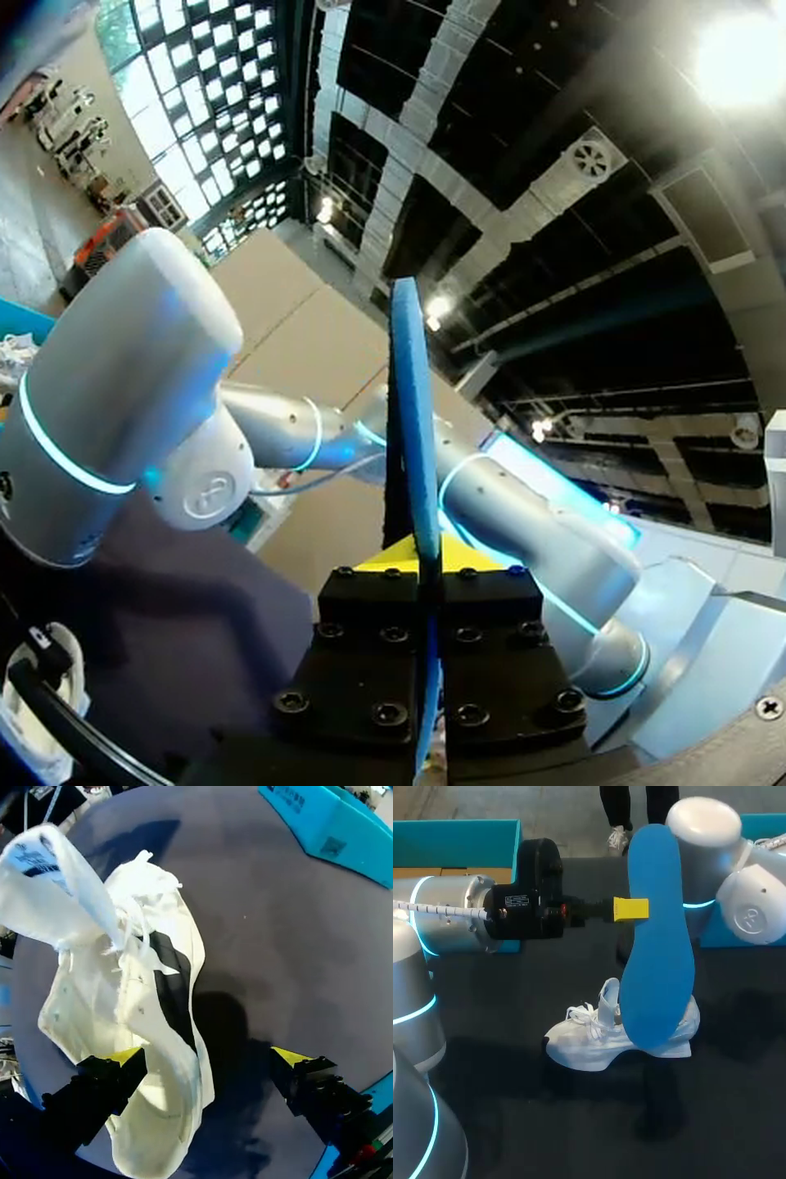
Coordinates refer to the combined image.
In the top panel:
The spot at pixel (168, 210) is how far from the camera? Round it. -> 8 ft
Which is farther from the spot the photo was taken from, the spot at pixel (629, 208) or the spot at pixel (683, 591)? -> the spot at pixel (629, 208)
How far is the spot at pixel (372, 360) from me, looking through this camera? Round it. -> 8 ft
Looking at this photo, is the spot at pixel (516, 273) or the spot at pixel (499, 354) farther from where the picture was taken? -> the spot at pixel (499, 354)
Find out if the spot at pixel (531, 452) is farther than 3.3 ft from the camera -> yes
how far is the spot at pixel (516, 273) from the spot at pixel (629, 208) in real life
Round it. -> 8 ft
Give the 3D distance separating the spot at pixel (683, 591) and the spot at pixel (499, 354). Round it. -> 25 ft
